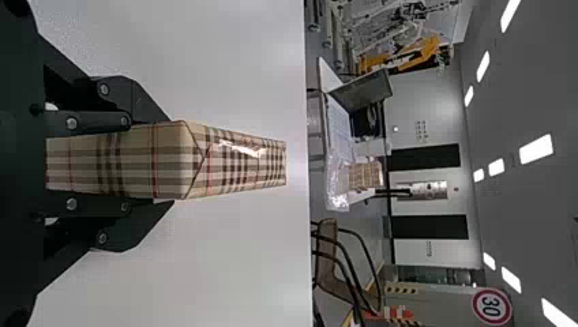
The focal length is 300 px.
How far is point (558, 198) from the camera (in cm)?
393.4
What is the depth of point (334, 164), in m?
1.122
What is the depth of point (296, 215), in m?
0.500
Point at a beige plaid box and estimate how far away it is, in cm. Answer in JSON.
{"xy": [366, 173], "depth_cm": 123.9}
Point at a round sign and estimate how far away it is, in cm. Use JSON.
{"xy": [490, 303], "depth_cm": 392.3}
